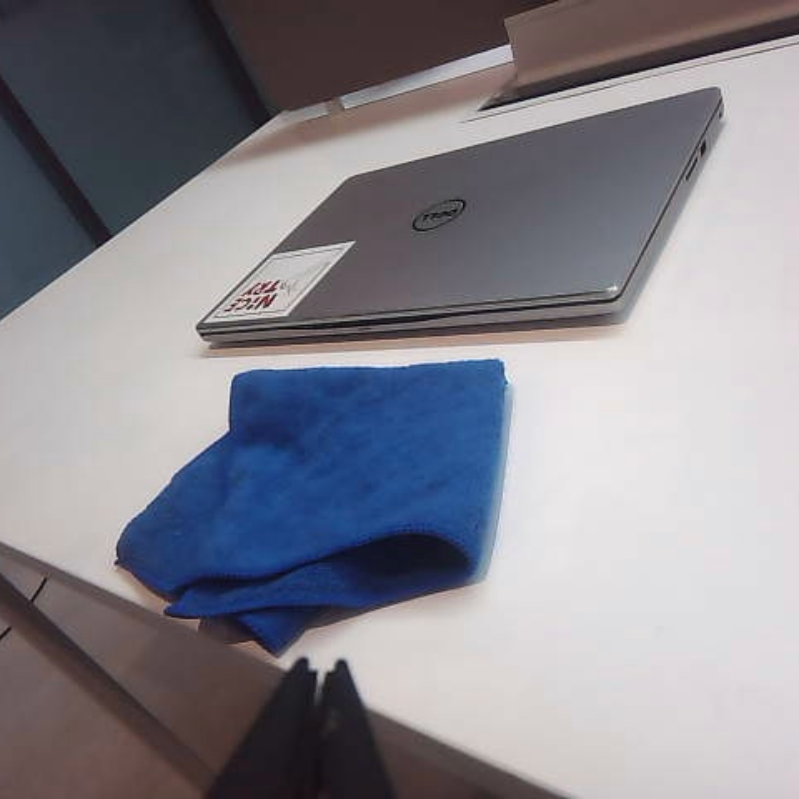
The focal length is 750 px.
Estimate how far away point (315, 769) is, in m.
0.090
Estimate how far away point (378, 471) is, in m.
0.330
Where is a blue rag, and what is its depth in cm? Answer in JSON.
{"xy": [343, 483], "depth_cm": 33.5}
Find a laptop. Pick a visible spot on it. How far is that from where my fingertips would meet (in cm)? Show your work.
Where the fingertips would meet: at (323, 691), depth ≈ 9.6 cm
Laptop: at (518, 225), depth ≈ 45.4 cm
Ahead = object depth − fingertip depth = 45.4 − 9.6 = 35.8 cm
Right of the fingertips ≈ 8.4 cm
Down from the fingertips ≈ -14.0 cm
Total distance = √(ahead² + right² + down²) = √(35.8² + 8.4² + (-14.0)²) = 39.3 cm
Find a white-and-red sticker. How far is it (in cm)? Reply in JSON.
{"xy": [280, 283], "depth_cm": 54.8}
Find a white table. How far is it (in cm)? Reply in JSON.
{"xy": [718, 483], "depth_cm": 26.7}
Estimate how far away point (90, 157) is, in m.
2.822
